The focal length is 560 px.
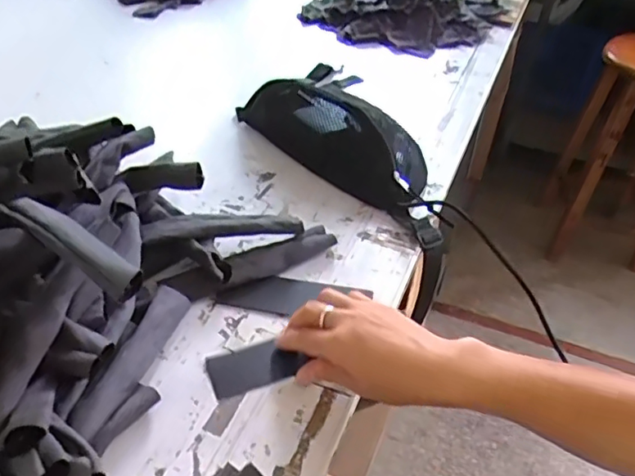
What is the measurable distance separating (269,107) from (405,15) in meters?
0.404

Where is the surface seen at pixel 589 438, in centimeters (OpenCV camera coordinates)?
(20.0, 14.8, 41.2)

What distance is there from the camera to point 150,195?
2.100 ft

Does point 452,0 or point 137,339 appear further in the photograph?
point 452,0

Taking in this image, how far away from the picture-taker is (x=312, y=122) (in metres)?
0.743

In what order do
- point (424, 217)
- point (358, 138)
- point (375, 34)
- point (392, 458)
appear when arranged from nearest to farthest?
point (424, 217)
point (358, 138)
point (375, 34)
point (392, 458)

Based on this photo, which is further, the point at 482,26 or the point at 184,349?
the point at 482,26

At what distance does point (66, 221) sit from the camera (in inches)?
16.16

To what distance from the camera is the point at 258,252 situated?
1.874ft

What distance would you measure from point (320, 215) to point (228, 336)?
0.203m

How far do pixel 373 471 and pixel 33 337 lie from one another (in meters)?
0.993

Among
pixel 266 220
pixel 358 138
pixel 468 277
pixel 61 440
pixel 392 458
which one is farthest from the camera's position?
pixel 468 277

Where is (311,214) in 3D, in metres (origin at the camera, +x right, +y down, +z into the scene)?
(-0.007, -0.028, 0.663)

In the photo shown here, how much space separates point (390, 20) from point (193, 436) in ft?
2.745

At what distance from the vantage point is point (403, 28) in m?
1.006

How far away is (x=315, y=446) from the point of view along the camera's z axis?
440mm

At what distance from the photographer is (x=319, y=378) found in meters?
0.468

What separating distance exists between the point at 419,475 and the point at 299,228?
2.835ft

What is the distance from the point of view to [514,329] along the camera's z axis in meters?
1.544

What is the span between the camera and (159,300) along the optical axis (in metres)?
0.505

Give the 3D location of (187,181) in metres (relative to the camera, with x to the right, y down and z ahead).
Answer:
(-0.139, -0.061, 0.601)

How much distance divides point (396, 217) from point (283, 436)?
30.3 cm
